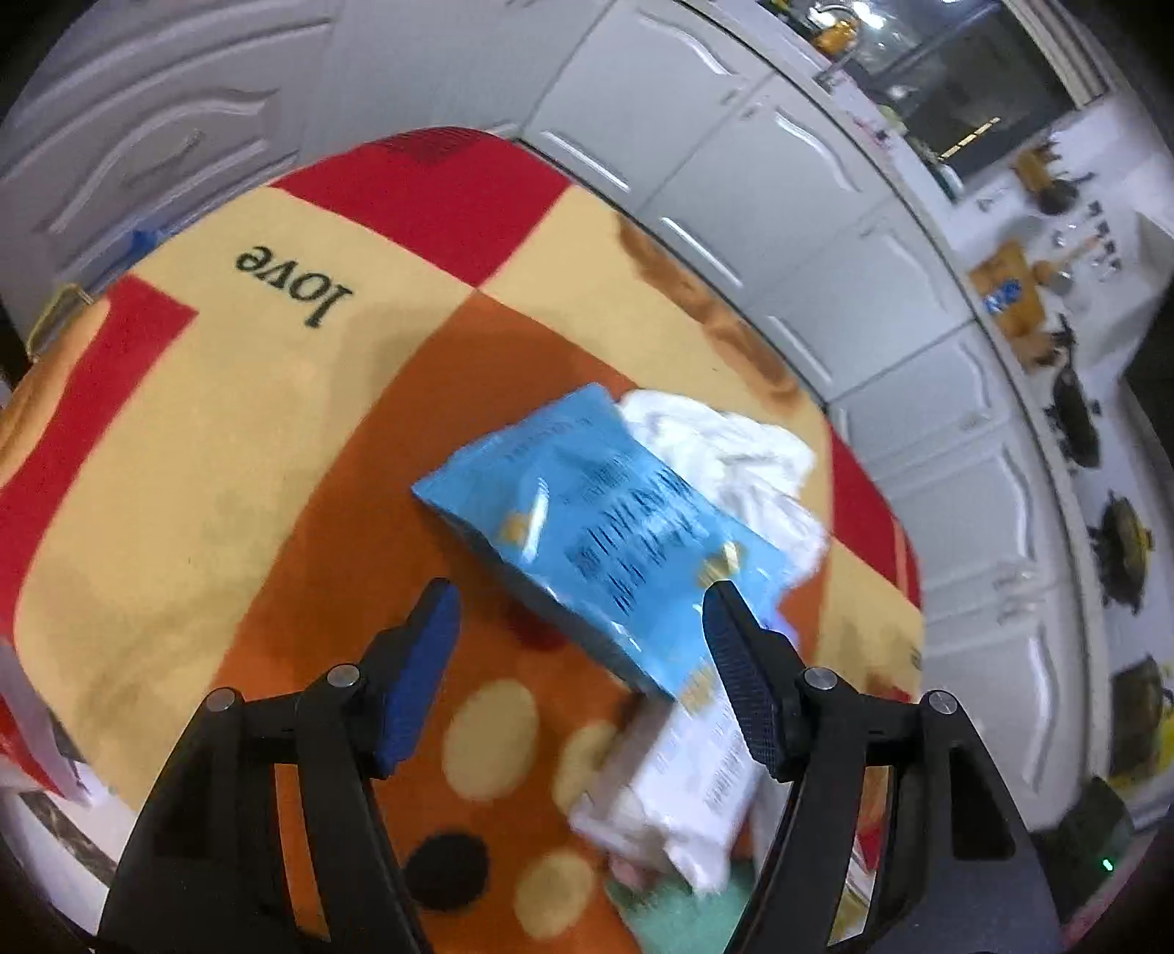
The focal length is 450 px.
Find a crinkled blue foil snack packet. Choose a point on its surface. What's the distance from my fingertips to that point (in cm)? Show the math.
Where the fingertips would meet: pixel (580, 598), depth: about 13.1 cm
Crinkled blue foil snack packet: pixel (588, 528), depth: about 14.0 cm
Ahead = object depth - fingertip depth = 14.0 - 13.1 = 0.9 cm
Right of the fingertips: about 0.3 cm
Down from the fingertips: about -2.0 cm
Total distance = sqrt(ahead^2 + right^2 + down^2) = sqrt(0.9^2 + 0.3^2 + (-2.0)^2) = 2.2 cm
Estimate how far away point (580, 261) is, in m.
0.233
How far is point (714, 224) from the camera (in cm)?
113.9
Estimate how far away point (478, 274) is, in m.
0.192
